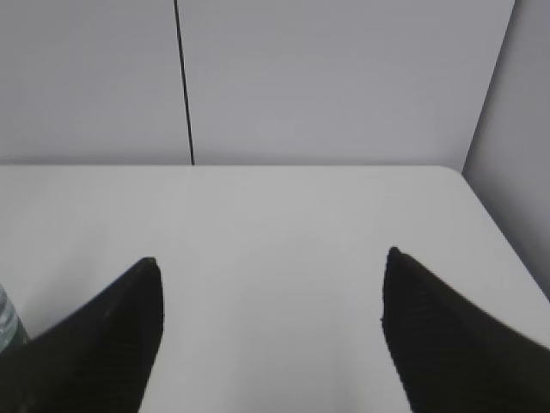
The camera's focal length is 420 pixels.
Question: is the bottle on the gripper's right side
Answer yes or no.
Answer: No.

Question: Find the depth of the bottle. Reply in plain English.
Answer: Estimated at 0.263 m.

